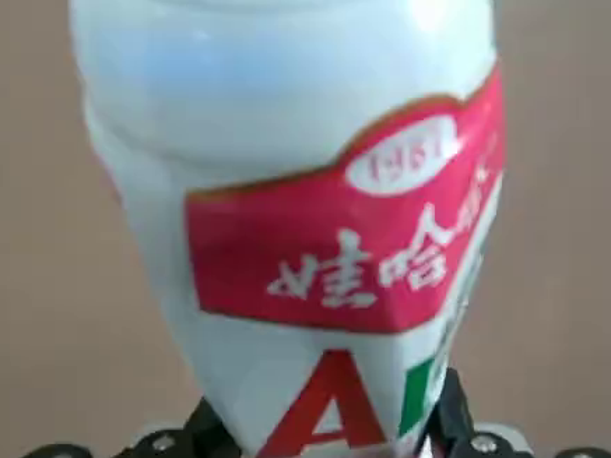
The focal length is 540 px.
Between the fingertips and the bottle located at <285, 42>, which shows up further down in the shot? the fingertips
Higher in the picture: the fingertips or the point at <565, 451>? the fingertips
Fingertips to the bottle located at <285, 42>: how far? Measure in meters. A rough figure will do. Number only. 0.12
